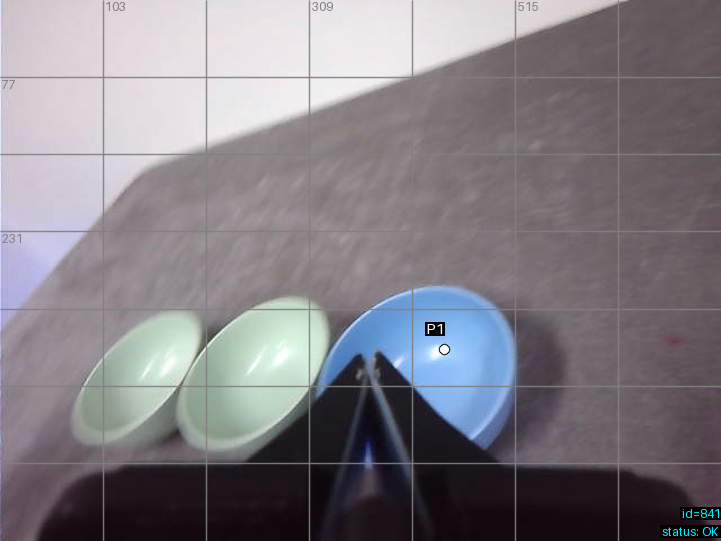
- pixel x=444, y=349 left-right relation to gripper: right
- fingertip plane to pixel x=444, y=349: 215 millimeters
